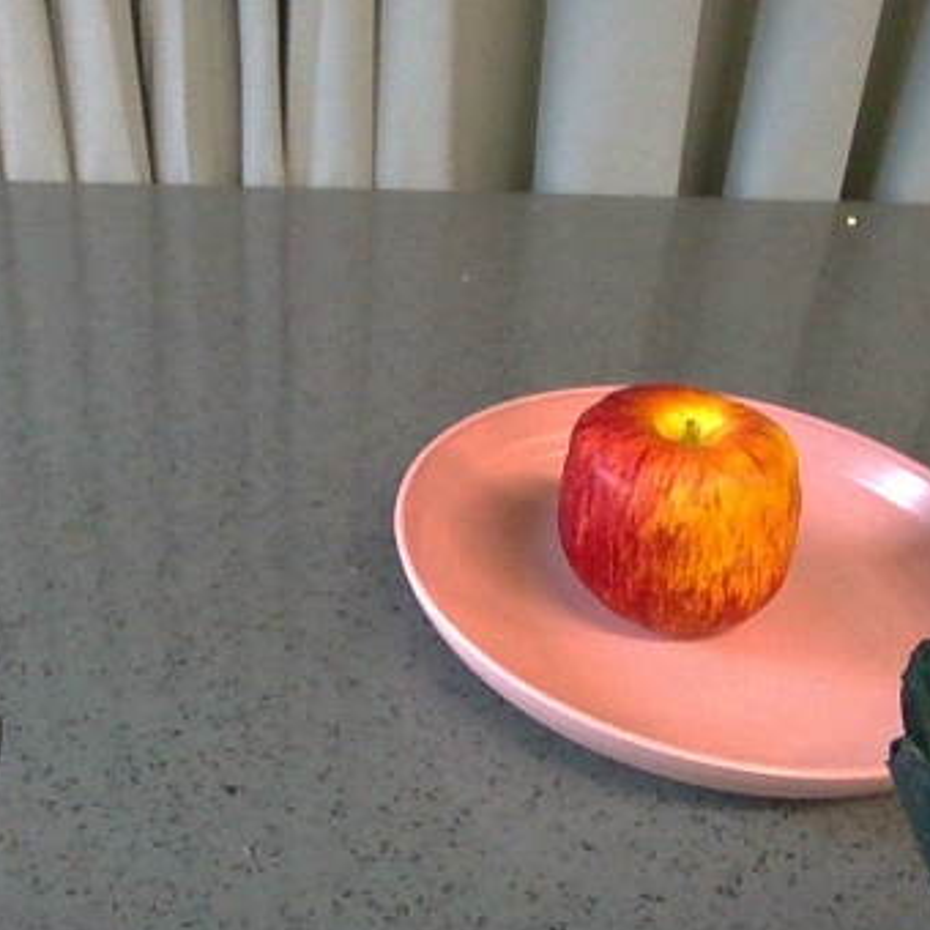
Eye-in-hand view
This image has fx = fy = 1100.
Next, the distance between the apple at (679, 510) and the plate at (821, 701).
2.9 inches

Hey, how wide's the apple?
2.6 inches

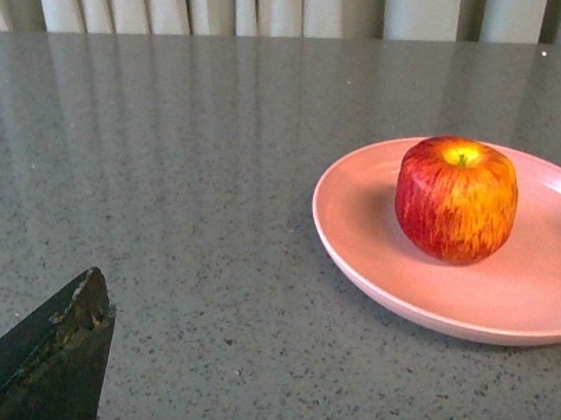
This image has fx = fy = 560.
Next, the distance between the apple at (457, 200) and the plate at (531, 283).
2.9 inches

